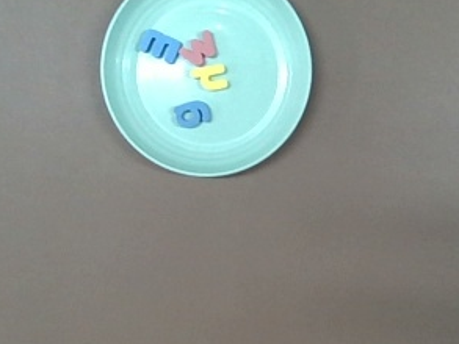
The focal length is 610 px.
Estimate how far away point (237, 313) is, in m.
0.634
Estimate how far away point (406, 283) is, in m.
0.630
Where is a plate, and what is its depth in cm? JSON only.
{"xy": [206, 63], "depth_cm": 59.1}
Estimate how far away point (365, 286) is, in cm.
63.0
